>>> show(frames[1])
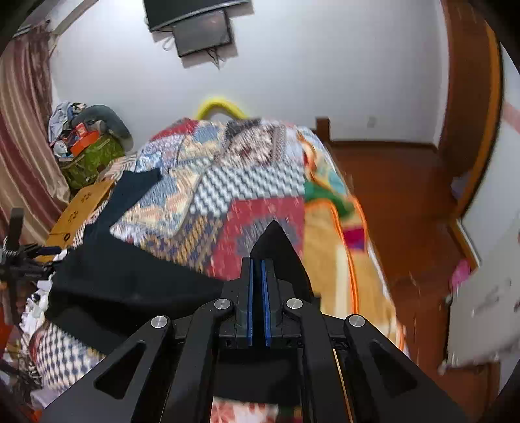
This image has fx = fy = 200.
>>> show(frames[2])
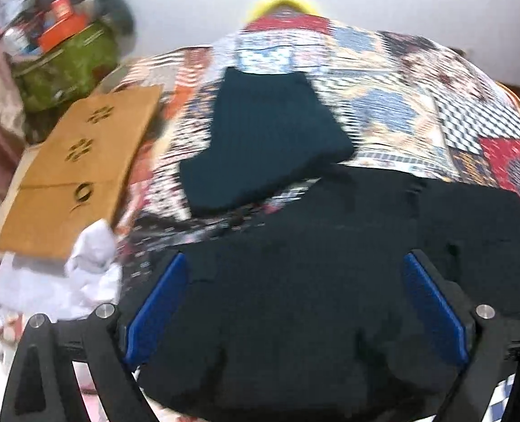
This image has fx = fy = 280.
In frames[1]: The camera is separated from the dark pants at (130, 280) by 27.1cm.
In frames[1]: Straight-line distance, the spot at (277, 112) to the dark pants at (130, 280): 151.2cm.
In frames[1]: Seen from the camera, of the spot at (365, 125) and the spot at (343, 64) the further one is the spot at (365, 125).
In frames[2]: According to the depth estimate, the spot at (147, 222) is 36.0cm from the camera.
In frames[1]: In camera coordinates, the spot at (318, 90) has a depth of 124.9cm.
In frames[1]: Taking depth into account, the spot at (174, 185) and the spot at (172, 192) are 2.4cm apart.
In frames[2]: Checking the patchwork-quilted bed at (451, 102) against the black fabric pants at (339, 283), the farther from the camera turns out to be the patchwork-quilted bed.
